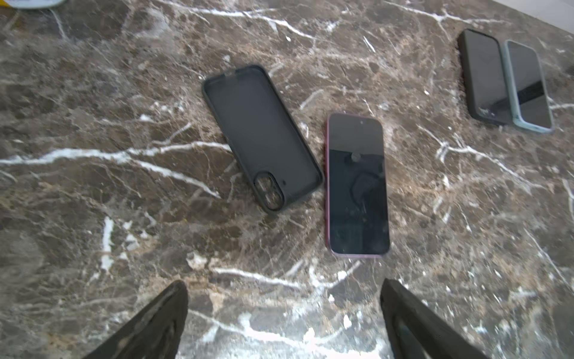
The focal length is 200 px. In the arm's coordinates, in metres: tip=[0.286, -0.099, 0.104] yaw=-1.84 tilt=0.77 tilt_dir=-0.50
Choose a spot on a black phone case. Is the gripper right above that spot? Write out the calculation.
Black phone case: pixel (268, 145)
Where the gripper would land: (258, 269)
Gap right in the image ~ 0.006 m
Gap up in the image ~ 0.115 m
Image right, in the arm's axes = (cos(yaw), sin(yaw)) = (cos(-1.84), sin(-1.84)) = (-0.266, -0.964)
Image up, in the arm's axes = (-sin(yaw), cos(yaw)) = (0.964, -0.266)
Move = gap right * image right + gap up * image up = 0.006 * (-0.266, -0.964) + 0.115 * (0.964, -0.266) = (0.109, -0.036) m
New position = tip + move = (0.286, -0.099) + (0.109, -0.036) = (0.395, -0.135) m
Length of the move = sqrt(0.109**2 + (-0.036)**2) = 0.115 m
Lined up (within 0.02 m)? 0.115 >= 0.02, so no
